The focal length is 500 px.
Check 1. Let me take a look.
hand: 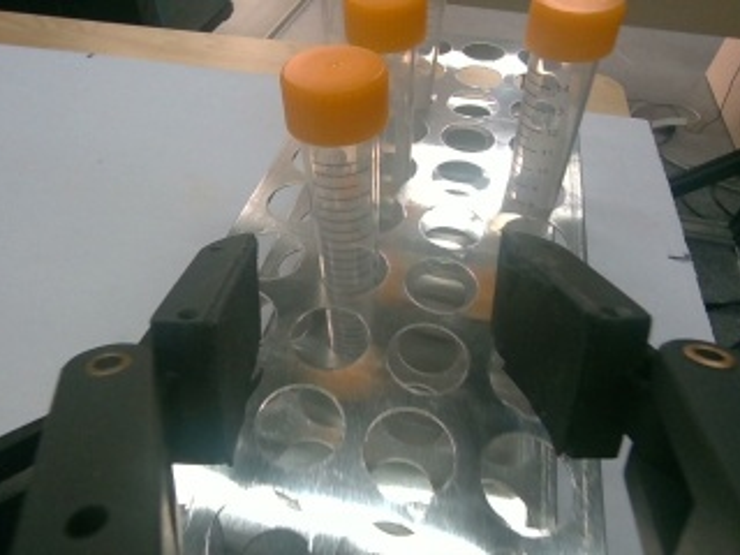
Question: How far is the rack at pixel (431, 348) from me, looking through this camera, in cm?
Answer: 12.0 cm.

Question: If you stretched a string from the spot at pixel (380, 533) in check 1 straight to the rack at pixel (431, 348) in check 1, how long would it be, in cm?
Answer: 4.3 cm.

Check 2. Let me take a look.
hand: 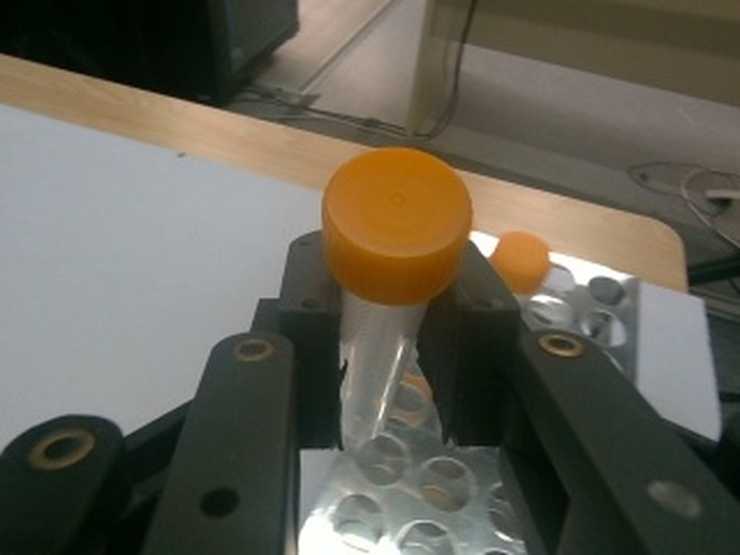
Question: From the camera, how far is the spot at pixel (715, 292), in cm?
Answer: 133.0 cm.

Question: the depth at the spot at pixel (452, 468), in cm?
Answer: 17.9 cm.

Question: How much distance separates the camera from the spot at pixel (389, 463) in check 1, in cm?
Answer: 10.2 cm.

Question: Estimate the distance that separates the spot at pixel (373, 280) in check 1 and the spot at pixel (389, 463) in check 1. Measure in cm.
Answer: 4.8 cm.

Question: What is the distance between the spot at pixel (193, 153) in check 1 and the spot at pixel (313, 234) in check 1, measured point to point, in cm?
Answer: 18.3 cm.

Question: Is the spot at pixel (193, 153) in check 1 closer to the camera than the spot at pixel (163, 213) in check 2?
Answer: Yes.

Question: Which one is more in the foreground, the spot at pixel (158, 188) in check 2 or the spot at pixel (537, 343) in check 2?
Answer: The spot at pixel (537, 343) in check 2.

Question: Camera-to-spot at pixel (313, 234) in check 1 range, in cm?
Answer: 14.3 cm.

